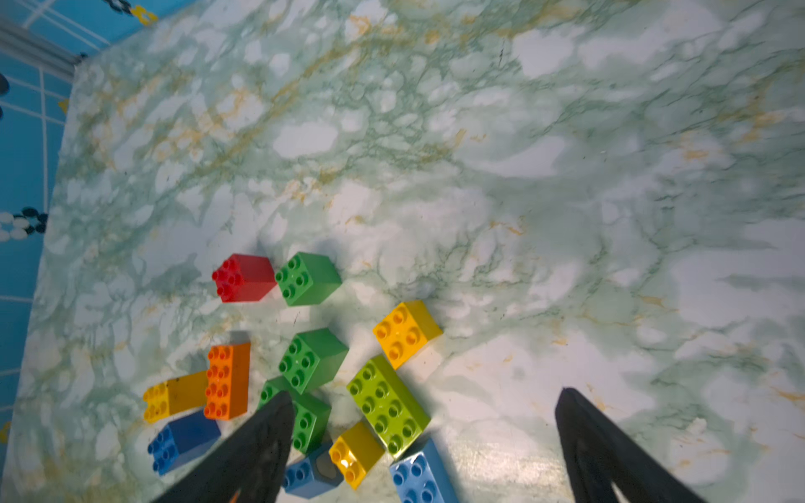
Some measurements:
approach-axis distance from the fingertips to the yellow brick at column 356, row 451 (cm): 6.2
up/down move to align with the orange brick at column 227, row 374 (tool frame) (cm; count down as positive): 13.7
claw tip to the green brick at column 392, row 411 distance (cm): 13.4
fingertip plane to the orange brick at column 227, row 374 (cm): 12.7
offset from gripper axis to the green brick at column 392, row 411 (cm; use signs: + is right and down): -2.0, 11.0
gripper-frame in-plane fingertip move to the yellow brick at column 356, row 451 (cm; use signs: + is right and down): -4.8, 13.6
